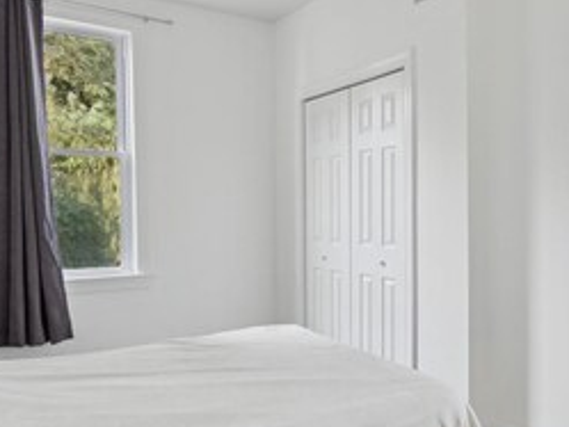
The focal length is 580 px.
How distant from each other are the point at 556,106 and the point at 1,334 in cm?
339

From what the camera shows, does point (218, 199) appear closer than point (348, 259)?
No

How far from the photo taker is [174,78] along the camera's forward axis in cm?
451

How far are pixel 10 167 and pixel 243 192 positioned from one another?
1527mm

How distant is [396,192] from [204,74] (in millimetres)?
1920

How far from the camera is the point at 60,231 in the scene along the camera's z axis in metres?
4.32

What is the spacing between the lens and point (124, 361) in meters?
2.45

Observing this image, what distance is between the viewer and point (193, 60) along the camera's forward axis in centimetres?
457

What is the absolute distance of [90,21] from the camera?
14.1ft

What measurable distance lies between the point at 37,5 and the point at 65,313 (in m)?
1.91

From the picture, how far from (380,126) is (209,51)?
1.65 metres

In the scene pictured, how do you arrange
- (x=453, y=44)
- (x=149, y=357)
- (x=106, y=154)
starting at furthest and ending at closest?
(x=106, y=154)
(x=453, y=44)
(x=149, y=357)

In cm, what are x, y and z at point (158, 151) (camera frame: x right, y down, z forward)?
(-82, -44, 447)

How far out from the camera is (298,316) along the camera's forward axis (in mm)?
4554

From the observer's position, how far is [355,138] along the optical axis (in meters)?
3.87

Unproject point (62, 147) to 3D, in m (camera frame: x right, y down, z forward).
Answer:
(-1.38, -0.44, 4.32)

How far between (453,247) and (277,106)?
2.31m

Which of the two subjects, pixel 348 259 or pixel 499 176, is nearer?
pixel 499 176

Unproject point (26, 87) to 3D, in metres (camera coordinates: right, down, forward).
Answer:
(-1.45, -0.75, 3.93)

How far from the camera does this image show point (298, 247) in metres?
4.51

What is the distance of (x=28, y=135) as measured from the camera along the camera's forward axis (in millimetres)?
3931

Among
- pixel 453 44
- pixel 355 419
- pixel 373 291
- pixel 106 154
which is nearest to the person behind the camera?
pixel 355 419
